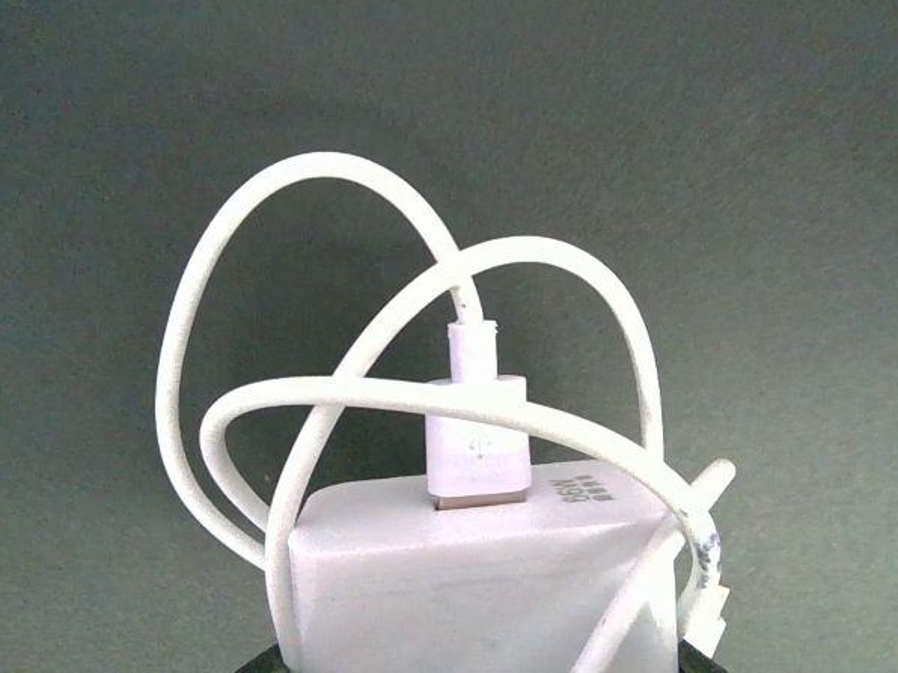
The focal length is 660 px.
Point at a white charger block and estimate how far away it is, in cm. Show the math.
Position in the image: (473, 589)
Edges: (294, 591), (633, 560)
Size in the image = √((633 - 294)² + (591 - 560)²) = 340 px
Actual size ≈ 4.5 cm
Depth = focal length · actual size / size in the image = 660 · 4.5 / 340 = 8.7 cm
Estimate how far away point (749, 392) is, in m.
0.15
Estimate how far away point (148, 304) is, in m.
0.13
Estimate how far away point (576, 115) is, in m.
0.14
